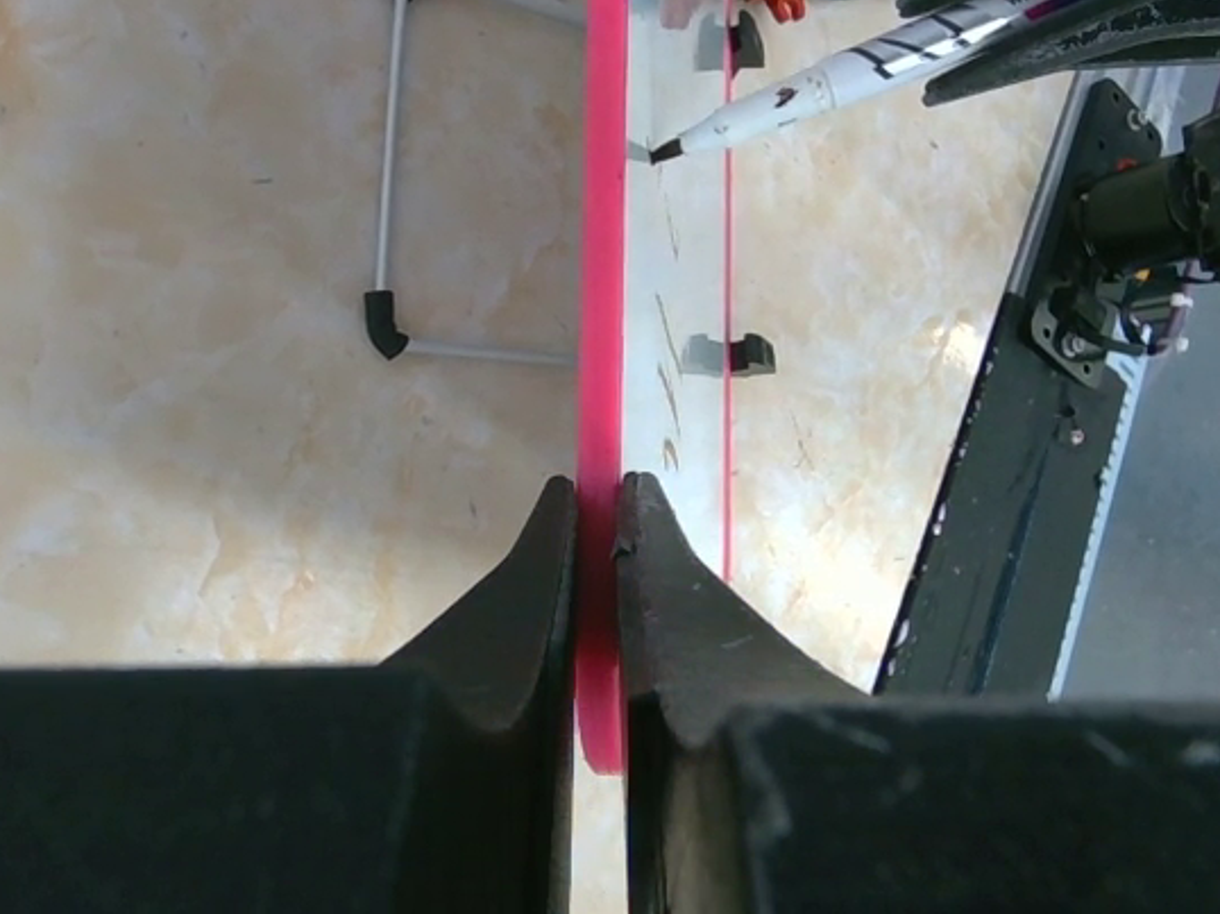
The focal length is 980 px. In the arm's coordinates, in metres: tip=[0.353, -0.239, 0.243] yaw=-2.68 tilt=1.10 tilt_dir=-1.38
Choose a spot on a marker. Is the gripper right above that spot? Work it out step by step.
Marker: pixel (910, 53)
Going straight down, the gripper lands at: (297, 517)
Offset right in the image ≈ 0.056 m
Offset up in the image ≈ 0.082 m
Image right, in the arm's axes = (cos(yaw), sin(yaw)) = (cos(-2.68), sin(-2.68)) = (-0.895, -0.445)
Image up, in the arm's axes = (-sin(yaw), cos(yaw)) = (0.445, -0.895)
Move = offset right × image right + offset up × image up = 0.056 × (-0.895, -0.445) + 0.082 × (0.445, -0.895) = (-0.014, -0.098) m
New position = tip + move = (0.353, -0.239) + (-0.014, -0.098) = (0.339, -0.337) m
Distance to move = √((-0.014)² + (-0.098)²) = 0.099 m
Lined up (within 0.02 m)? 0.099 ≥ 0.02, so no
